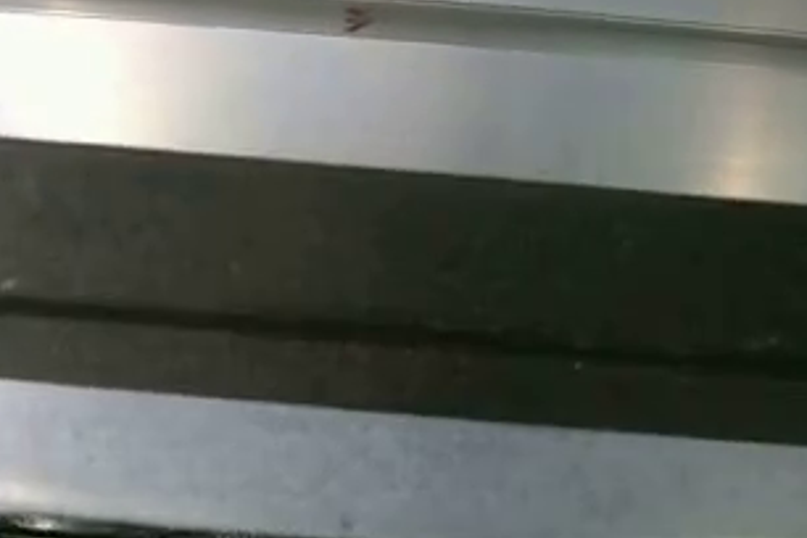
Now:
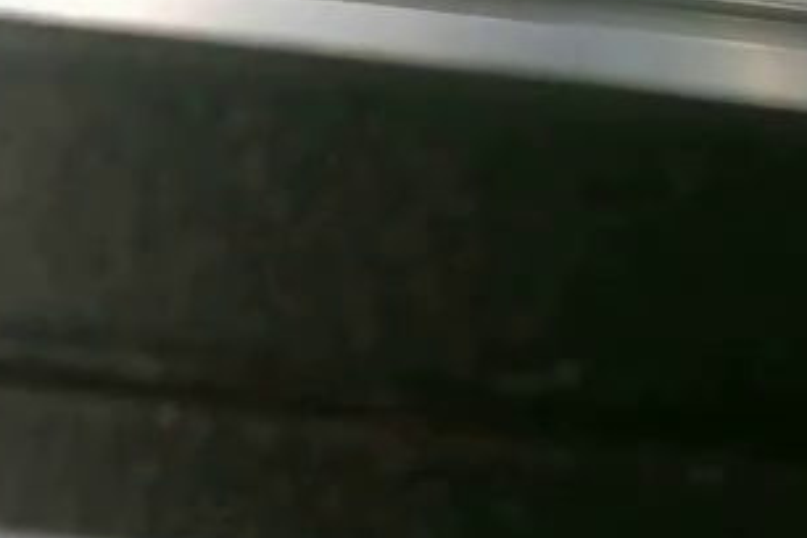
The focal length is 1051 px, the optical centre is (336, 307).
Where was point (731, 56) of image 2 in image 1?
[743, 81]
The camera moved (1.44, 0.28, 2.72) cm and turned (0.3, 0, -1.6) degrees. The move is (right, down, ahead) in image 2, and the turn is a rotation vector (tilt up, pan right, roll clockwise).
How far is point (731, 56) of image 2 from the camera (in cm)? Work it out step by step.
In image 1: (743, 81)
Lens distortion: small
Without the rotation = (743, 81) rotated by (-0.3, 0, 1.6) degrees = (749, 98)
Disparity in y = 98 − 56 = 42 px
Pixels from centre = 98 − 307 = -209 px
Depth = (focal length × move down − pixels from centre × move ahead) / disparity = (1051 × 0.28 − (-209) × 2.72) / 42 = (294.28 − (-568.48)) / 42 = 862.76 / 42 = 20.5 cm
